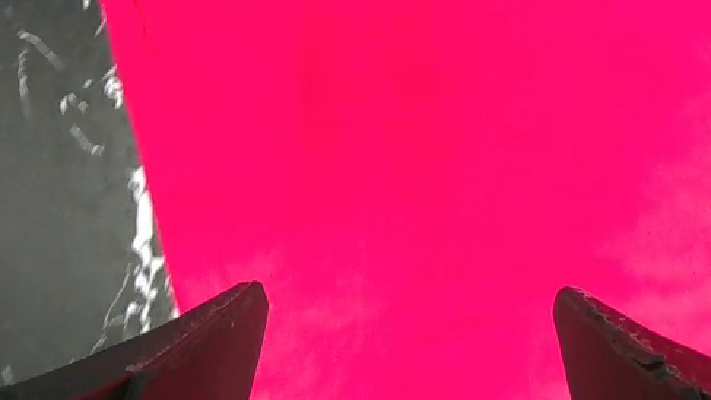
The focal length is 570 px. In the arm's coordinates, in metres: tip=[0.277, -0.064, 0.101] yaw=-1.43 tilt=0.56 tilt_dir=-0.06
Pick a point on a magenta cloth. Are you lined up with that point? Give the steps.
Magenta cloth: at (432, 101)
Where the gripper would land: (384, 207)
Gap right in the picture ~ 0.019 m
Gap up in the picture ~ 0.043 m
Picture right, in the arm's axes = (cos(yaw), sin(yaw)) = (cos(-1.43), sin(-1.43)) = (0.140, -0.990)
Picture up, in the arm's axes = (-sin(yaw), cos(yaw)) = (0.990, 0.140)
Move = gap right * picture right + gap up * picture up = 0.019 * (0.140, -0.990) + 0.043 * (0.990, 0.140) = (0.045, -0.013) m
New position = tip + move = (0.277, -0.064) + (0.045, -0.013) = (0.322, -0.077) m
Distance to move = sqrt(0.045**2 + (-0.013)**2) = 0.047 m
Lined up (within 0.02 m)? 0.047 >= 0.02, so no
